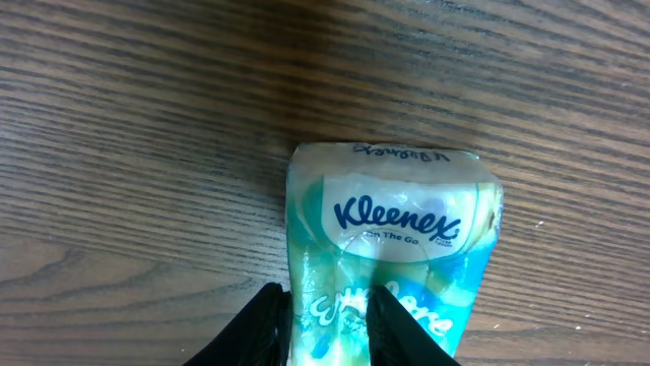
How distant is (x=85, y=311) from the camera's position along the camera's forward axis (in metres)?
0.13

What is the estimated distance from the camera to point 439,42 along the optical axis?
0.270 ft

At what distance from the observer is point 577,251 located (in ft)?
0.37

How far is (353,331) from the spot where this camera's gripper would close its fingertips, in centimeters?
1.2

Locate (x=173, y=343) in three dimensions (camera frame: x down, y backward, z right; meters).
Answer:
(0.068, -0.141, -0.066)

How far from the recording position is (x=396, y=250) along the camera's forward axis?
84 mm

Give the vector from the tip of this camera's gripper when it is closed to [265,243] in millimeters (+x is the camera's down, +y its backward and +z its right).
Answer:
(-13, -18, -20)

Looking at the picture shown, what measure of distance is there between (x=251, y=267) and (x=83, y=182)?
0.198ft

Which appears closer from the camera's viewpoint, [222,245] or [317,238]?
[317,238]

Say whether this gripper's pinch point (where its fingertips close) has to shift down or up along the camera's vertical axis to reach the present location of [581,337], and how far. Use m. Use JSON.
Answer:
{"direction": "down", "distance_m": 0.029}

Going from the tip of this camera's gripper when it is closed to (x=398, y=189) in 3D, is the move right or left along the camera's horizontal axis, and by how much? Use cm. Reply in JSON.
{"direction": "right", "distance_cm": 1.8}

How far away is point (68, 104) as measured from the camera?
91mm

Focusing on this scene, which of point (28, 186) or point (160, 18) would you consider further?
point (28, 186)

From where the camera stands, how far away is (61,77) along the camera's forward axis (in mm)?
88

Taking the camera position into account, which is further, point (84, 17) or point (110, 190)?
point (110, 190)

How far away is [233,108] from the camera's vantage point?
0.09 meters

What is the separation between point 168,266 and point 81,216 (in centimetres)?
3.3

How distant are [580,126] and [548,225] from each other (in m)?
0.03

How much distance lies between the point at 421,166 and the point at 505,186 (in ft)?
0.12

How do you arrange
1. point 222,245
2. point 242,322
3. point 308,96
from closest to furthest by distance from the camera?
point 242,322 < point 308,96 < point 222,245

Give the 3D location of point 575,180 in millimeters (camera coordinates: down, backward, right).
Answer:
(-1, -100, 76)

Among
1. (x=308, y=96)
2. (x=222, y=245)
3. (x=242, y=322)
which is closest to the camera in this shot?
(x=242, y=322)

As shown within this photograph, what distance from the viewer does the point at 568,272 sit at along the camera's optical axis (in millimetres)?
118

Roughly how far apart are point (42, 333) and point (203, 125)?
0.13m

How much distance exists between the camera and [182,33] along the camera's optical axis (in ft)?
0.27

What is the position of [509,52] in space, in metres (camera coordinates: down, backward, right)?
(-0.033, -0.083, 0.047)

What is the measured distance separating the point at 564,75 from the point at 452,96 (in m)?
0.03
